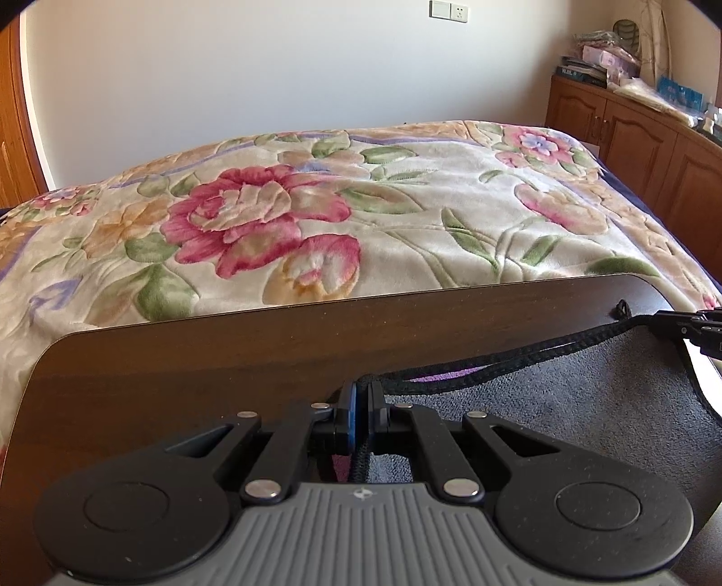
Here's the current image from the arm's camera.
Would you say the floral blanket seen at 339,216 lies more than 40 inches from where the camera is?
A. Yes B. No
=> B
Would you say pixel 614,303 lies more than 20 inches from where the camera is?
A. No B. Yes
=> A
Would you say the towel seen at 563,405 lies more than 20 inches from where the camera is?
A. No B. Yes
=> A
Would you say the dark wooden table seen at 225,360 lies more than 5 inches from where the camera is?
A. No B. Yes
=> B
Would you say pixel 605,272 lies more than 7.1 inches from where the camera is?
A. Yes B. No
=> A
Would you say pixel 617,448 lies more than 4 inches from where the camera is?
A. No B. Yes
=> B
